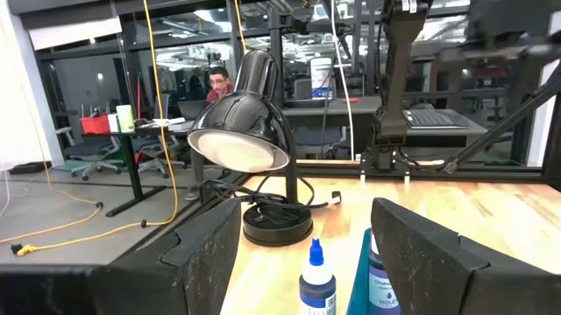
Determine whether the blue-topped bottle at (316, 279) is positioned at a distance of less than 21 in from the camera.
Yes.
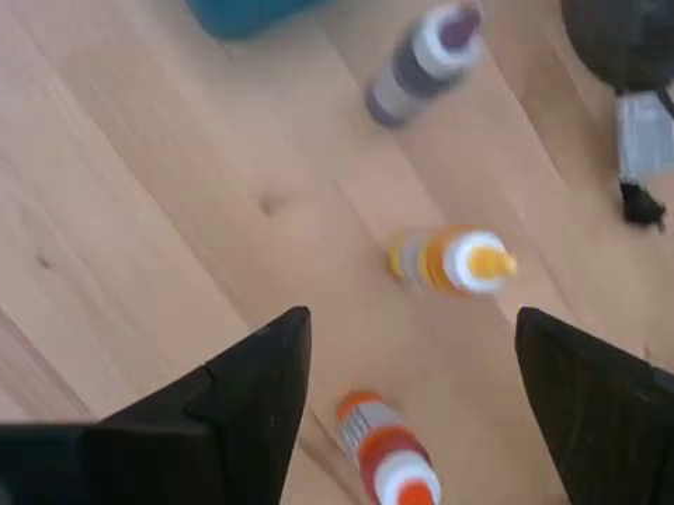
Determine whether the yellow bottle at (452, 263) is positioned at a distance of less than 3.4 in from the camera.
No.
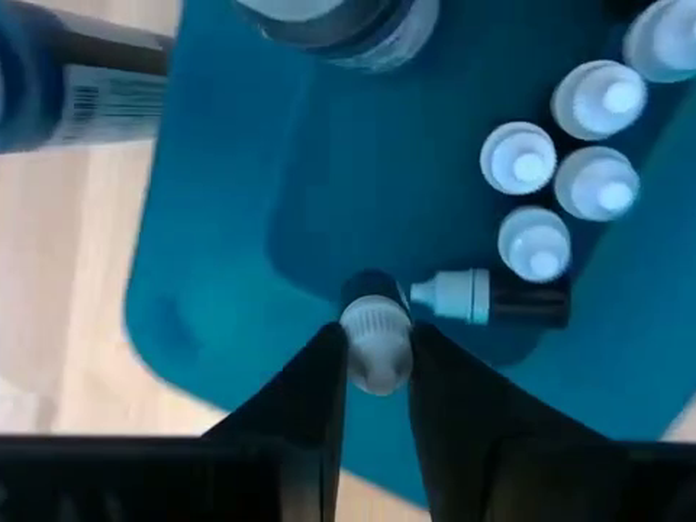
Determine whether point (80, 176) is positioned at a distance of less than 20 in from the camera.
Yes.
